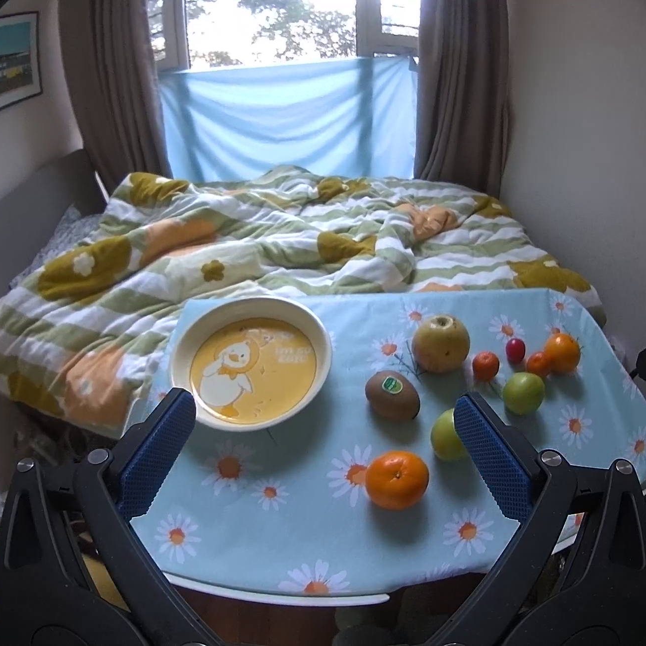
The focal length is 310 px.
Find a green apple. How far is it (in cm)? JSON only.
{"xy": [448, 447], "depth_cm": 25.0}
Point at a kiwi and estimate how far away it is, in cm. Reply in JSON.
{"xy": [390, 393], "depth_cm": 30.3}
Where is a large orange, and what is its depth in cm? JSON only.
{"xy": [396, 478], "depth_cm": 22.7}
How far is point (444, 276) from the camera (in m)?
0.776
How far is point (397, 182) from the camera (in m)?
1.268
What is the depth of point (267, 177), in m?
1.252
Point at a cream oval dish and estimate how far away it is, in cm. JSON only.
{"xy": [252, 362], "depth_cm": 37.1}
